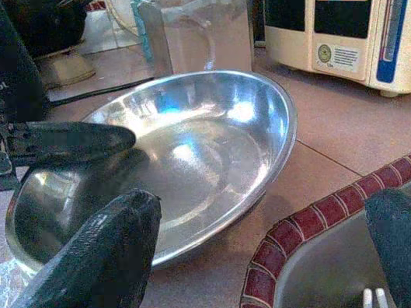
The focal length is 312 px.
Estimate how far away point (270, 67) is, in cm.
45.6
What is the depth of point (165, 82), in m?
0.258
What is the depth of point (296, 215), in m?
0.200
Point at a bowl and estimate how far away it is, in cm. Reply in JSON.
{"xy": [187, 155], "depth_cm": 23.8}
